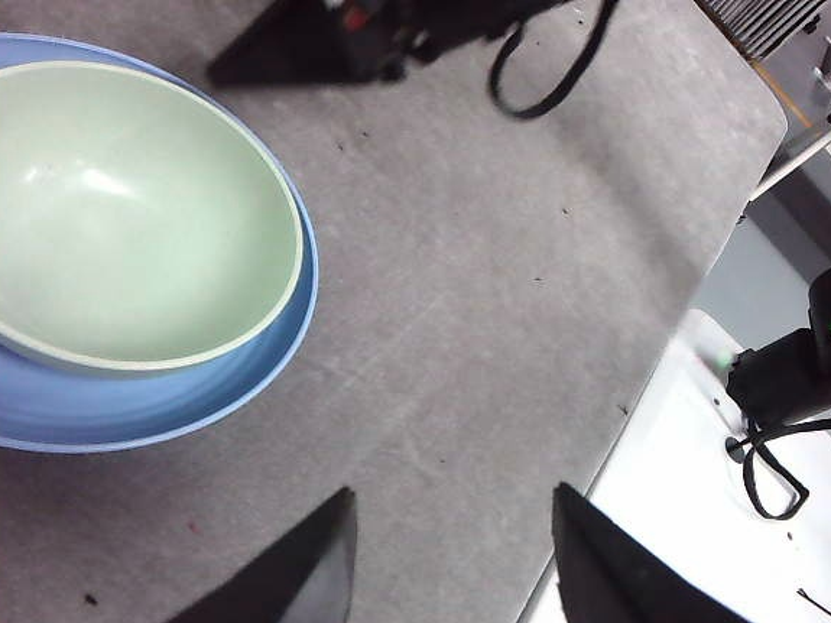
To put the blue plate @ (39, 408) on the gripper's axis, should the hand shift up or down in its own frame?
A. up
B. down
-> B
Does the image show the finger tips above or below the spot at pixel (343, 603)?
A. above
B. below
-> A
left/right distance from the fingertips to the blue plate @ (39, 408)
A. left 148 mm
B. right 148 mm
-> A
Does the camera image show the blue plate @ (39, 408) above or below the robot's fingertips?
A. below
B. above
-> B
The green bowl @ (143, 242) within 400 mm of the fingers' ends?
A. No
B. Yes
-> B
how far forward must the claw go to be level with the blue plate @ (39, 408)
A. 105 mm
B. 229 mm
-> A
